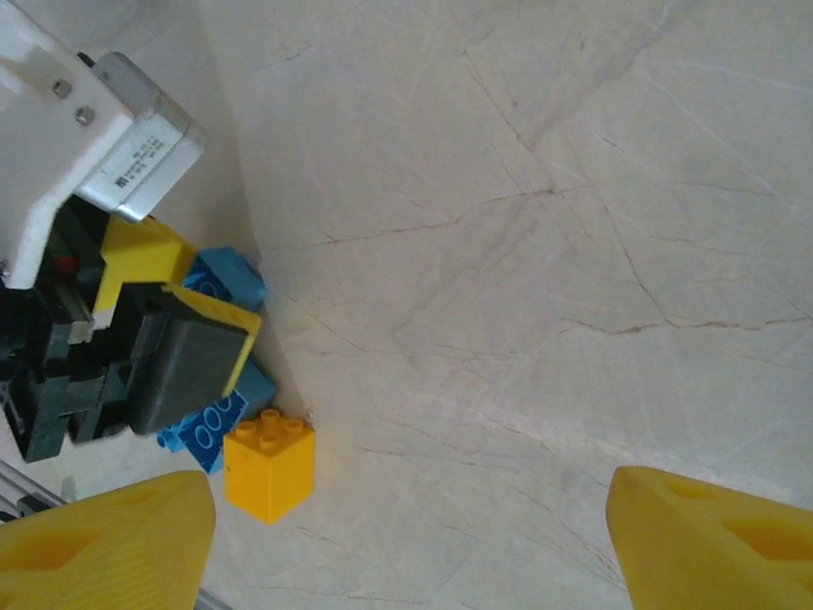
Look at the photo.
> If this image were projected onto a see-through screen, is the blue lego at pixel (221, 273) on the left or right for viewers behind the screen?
Right
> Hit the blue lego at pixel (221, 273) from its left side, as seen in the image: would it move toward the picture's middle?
Yes
